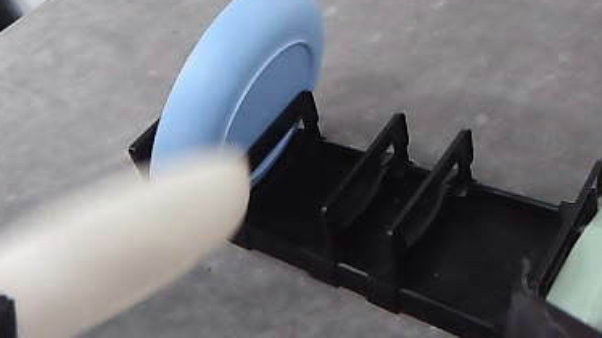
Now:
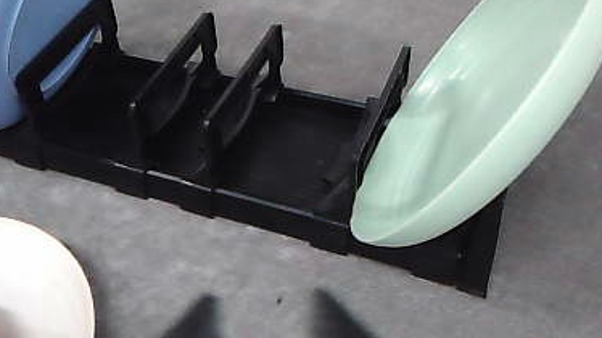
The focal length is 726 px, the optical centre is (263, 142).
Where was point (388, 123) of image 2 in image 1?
[582, 232]
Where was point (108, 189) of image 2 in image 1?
[303, 273]
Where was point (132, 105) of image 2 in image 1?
[324, 209]
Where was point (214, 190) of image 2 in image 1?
[398, 290]
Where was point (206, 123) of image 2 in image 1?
[390, 233]
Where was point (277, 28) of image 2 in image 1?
[467, 132]
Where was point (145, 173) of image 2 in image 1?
[336, 265]
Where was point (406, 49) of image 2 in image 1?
[600, 163]
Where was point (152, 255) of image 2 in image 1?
out of view
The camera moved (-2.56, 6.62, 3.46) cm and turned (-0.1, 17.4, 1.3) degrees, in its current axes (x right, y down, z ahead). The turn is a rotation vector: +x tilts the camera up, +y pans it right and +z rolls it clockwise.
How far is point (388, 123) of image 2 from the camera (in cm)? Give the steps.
Same point in image 1: (582, 232)
Lens distortion: small
With the camera's turn undone = (582, 232) rotated by (0.1, -17.4, -1.3) degrees = (345, 219)
Disparity in y = 219 - 123 = 96 px
Pixels from centre = 219 - 142 = 77 px
Depth = (focal length * move down - pixels from centre * move ahead) / disparity = (726 * 6.62 - 77 * 3.46) / 96 = (4806.12 - 266.42) / 96 = 4539.7 / 96 = 47.3 cm
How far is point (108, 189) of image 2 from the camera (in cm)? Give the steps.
Same point in image 1: (303, 273)
Lens distortion: small
With the camera's turn undone = (303, 273) rotated by (0.1, -17.4, -1.3) degrees = (82, 277)
Disparity in y = 277 - 189 = 88 px
Pixels from centre = 277 - 142 = 135 px
Depth = (focal length * move down - pixels from centre * move ahead) / disparity = (726 * 6.62 - 135 * 3.46) / 88 = (4806.12 - 467.1) / 88 = 4339.02 / 88 = 49.3 cm
